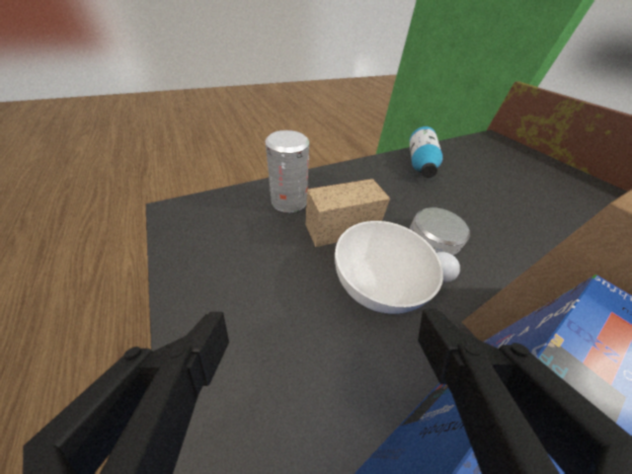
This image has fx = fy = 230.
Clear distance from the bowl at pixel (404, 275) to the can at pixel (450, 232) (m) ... 0.041 m
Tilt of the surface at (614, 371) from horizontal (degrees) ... 0 deg
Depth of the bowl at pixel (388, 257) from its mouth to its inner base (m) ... 0.053 m
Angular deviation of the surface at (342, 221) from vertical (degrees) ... 0 deg
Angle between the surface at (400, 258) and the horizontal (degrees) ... 52 deg
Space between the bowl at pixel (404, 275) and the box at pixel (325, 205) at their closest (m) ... 0.020 m
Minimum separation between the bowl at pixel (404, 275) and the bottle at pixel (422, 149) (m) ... 0.225 m
